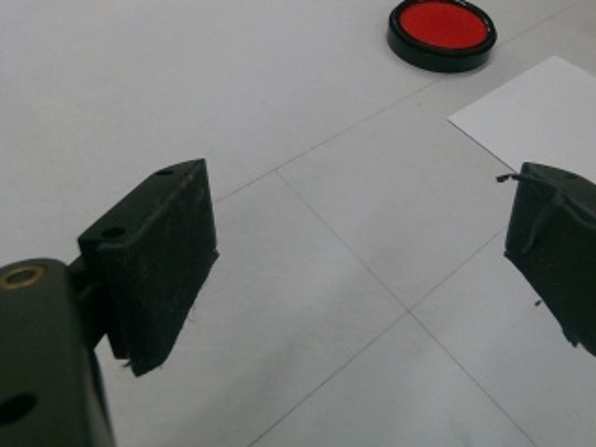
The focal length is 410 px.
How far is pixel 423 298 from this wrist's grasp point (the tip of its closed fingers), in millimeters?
74

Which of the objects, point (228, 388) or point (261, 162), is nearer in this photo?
point (228, 388)

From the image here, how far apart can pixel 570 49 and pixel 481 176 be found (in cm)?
14.6

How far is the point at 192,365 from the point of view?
0.148 metres

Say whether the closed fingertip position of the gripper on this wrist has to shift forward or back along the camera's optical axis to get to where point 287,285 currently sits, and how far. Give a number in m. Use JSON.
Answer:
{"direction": "forward", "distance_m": 0.059}

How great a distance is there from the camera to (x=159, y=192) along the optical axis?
0.294ft

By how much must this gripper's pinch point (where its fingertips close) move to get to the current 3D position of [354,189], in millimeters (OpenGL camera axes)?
(13, 12, -86)

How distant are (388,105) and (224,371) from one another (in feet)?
0.535

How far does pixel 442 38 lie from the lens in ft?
0.792

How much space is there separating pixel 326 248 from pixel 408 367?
5.9cm

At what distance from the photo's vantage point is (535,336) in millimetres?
151

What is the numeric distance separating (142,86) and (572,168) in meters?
0.238

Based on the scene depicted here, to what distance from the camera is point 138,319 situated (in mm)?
77

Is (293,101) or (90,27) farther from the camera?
(90,27)

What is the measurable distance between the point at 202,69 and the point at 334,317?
16.9 centimetres

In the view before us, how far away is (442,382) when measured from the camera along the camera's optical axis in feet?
0.467

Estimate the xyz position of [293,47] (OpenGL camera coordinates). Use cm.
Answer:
(-0.2, 11.1, -25.6)

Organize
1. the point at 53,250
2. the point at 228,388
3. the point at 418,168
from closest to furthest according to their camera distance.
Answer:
the point at 228,388 → the point at 53,250 → the point at 418,168

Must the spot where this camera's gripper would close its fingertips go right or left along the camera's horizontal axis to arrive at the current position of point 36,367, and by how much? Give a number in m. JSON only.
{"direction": "left", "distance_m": 0.048}

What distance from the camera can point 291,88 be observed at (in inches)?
9.21

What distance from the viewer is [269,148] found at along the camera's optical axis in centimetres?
20.8

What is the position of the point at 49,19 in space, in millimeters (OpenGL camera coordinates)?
(-157, 130, -271)

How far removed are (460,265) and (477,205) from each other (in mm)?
35

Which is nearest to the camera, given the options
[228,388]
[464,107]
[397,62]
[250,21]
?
[228,388]

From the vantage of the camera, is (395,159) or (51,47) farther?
(51,47)

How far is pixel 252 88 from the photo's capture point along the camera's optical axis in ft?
0.768

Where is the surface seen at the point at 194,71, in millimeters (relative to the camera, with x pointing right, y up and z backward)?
(-60, 89, -242)
